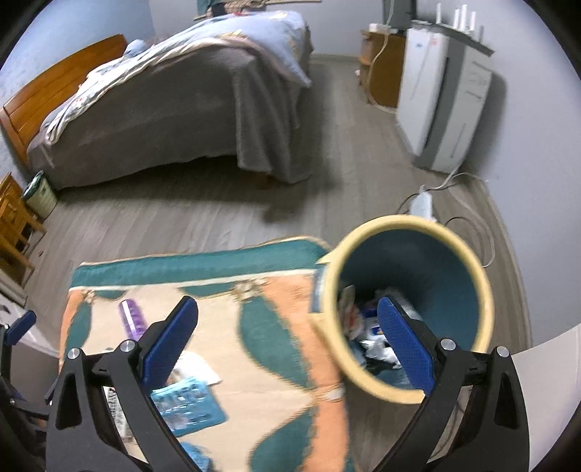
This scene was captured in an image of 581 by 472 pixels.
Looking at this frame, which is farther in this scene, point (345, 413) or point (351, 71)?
point (351, 71)

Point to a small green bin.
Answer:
(39, 193)

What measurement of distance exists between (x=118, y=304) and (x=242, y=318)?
0.739ft

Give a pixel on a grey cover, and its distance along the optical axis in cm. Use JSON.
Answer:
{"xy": [162, 120], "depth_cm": 53.9}

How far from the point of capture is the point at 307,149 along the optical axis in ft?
2.82

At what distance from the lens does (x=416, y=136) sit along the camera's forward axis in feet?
2.35

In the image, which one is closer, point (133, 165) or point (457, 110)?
point (457, 110)

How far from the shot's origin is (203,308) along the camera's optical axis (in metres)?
0.28

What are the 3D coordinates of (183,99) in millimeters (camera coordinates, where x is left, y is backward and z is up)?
(290, -489, 387)

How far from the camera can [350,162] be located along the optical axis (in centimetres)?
79.5

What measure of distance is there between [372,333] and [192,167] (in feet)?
2.89

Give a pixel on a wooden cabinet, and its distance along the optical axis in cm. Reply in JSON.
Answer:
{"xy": [381, 68], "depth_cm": 92.7}

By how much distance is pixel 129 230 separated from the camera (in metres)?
0.69

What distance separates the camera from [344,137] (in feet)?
2.98

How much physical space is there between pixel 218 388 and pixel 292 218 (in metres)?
0.51

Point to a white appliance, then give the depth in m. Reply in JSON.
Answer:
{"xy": [443, 101], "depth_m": 0.515}

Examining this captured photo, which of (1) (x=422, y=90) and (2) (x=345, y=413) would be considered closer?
(2) (x=345, y=413)

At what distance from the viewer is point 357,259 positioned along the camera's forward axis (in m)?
0.32

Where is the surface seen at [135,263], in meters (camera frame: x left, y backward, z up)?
(0.259, -0.316, -0.045)

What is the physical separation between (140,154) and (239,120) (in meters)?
0.46

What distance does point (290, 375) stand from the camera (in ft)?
0.71
